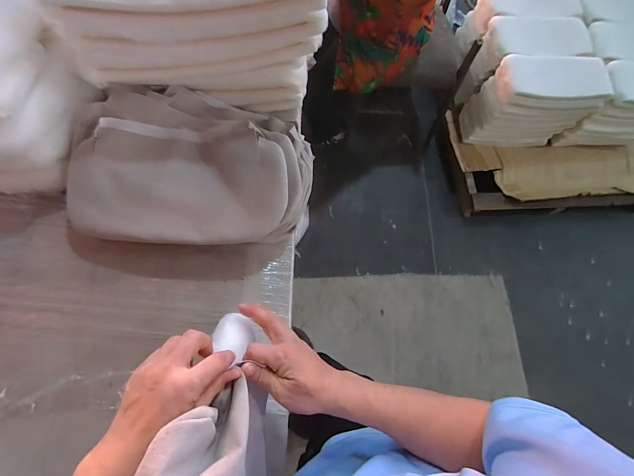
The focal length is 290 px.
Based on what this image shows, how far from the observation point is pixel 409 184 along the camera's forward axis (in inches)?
62.07

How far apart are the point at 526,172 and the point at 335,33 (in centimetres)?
111.6

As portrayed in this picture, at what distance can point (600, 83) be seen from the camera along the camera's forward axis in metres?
1.149

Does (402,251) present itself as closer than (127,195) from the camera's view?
No

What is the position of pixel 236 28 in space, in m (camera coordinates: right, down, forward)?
(-0.146, -0.381, 0.528)

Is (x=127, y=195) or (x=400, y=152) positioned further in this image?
(x=400, y=152)

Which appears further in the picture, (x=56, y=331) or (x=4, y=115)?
(x=56, y=331)

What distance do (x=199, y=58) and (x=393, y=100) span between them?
3.870 feet

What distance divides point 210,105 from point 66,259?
0.463 metres

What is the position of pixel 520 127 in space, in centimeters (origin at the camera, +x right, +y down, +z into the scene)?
(93.3, -51.0, 133.8)

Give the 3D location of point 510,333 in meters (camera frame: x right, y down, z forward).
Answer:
(0.861, 0.428, 1.298)

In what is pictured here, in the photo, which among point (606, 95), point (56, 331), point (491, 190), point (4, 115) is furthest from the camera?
point (491, 190)

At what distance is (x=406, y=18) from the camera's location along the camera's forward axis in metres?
0.995

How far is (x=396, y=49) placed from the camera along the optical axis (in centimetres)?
107.0

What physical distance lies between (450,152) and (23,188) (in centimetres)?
160.3

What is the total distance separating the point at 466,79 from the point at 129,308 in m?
1.628

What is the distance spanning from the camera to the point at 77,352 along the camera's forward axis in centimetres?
57.1

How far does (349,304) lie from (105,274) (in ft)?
3.200

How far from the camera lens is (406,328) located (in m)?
1.335

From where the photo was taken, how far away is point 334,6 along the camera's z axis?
1109mm

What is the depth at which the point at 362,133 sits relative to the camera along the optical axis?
157.4 cm

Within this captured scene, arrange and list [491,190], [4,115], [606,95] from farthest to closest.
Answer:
1. [491,190]
2. [606,95]
3. [4,115]

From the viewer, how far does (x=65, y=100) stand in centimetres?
60.2
